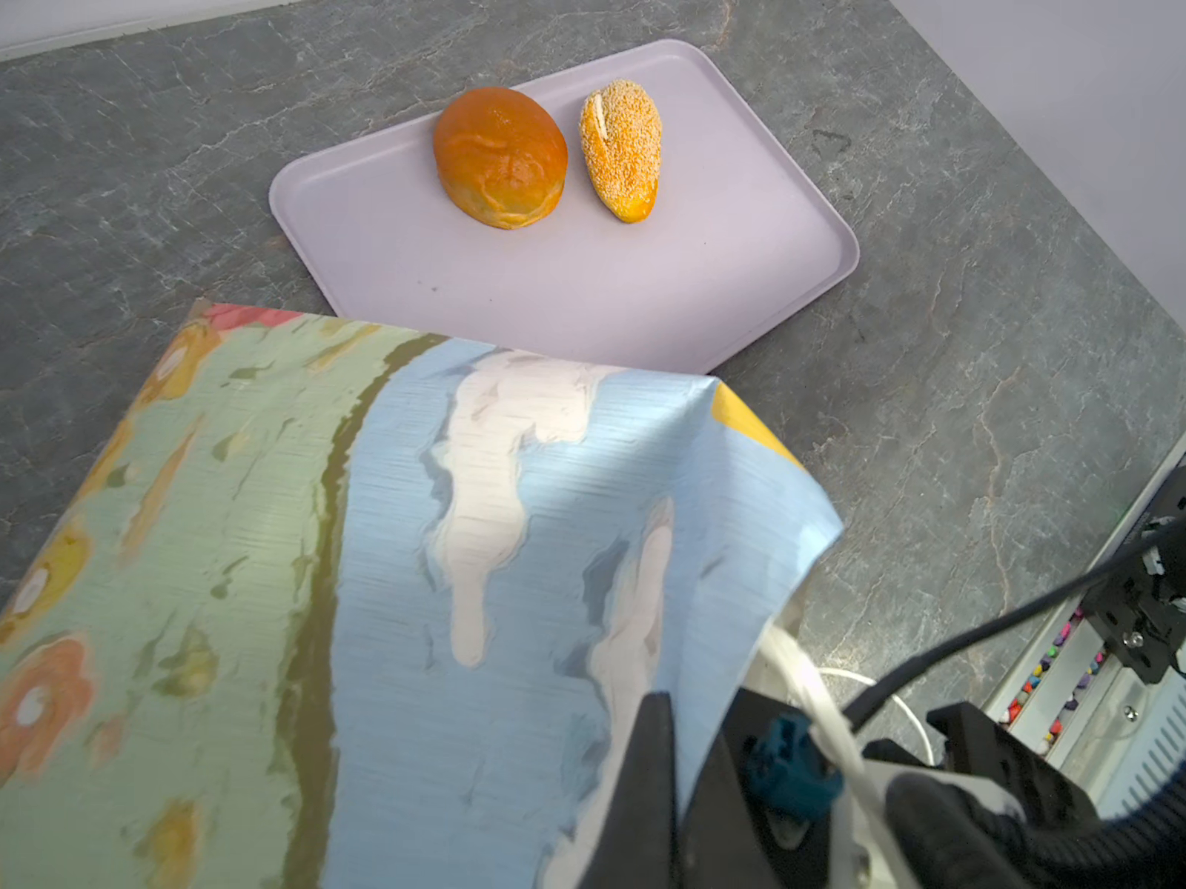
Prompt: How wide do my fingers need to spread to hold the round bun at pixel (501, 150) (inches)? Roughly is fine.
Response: 4 inches

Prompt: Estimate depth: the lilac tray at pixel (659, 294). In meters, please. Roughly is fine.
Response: 0.38 meters

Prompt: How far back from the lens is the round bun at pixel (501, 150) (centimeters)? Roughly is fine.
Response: 34 centimeters

